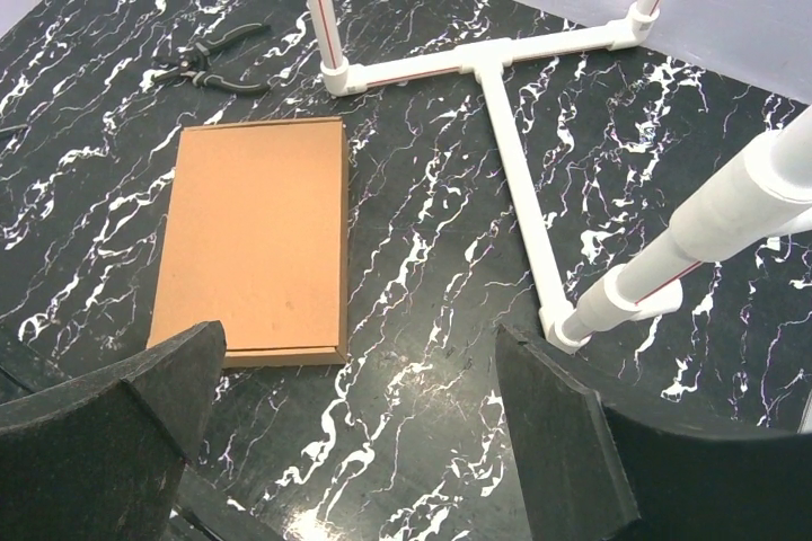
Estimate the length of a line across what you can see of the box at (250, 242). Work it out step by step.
True size: about 18.6 cm
Edges: (165, 242), (345, 242)
Size in pixels = 345 - 165 = 180 px
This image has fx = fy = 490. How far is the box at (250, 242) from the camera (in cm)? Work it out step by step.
Distance from the camera = focal length * true size / size in pixels = 490 * 18.6 / 180 = 50.6 cm
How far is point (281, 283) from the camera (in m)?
0.471
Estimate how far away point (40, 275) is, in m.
0.566
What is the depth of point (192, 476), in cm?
47.5
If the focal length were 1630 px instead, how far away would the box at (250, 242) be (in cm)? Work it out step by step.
Distance from the camera = focal length * true size / size in pixels = 1630 * 18.6 / 180 = 168.4 cm
